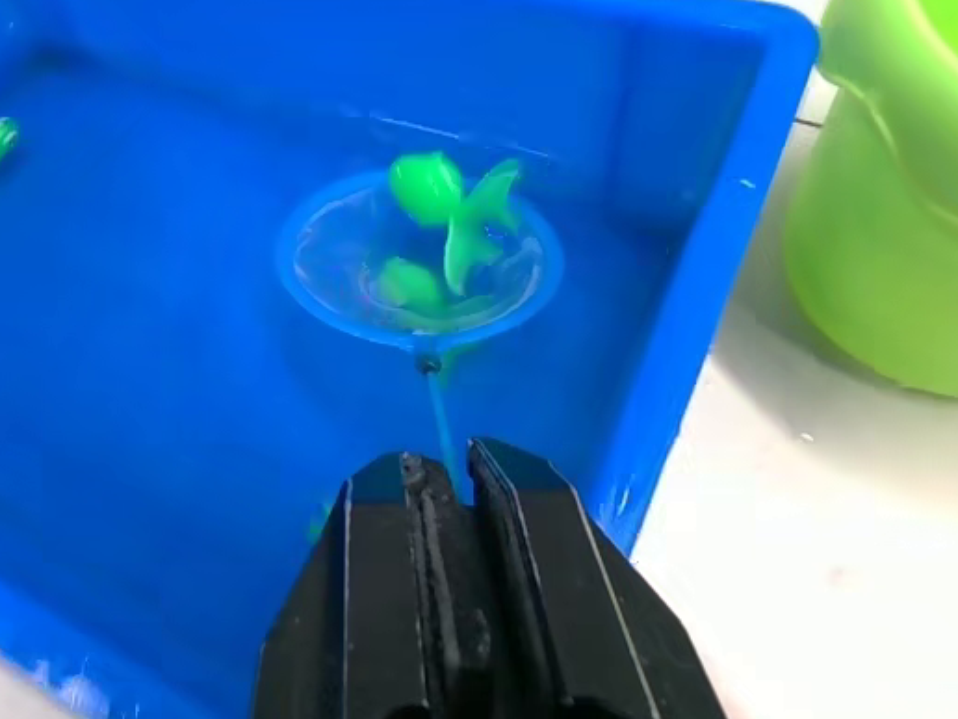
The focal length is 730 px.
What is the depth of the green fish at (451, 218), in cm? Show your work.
Physical size ≈ 3.1 cm
Edges: (449, 288), (454, 164)
Size in pixels = √((454 - 449)² + (288 - 164)²) = 124 px
Depth = focal length · physical size / size in pixels = 730 · 3.1 / 124 = 18.2 cm
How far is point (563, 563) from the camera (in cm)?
6.4
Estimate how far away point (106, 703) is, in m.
0.108
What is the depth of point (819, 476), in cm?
18.8
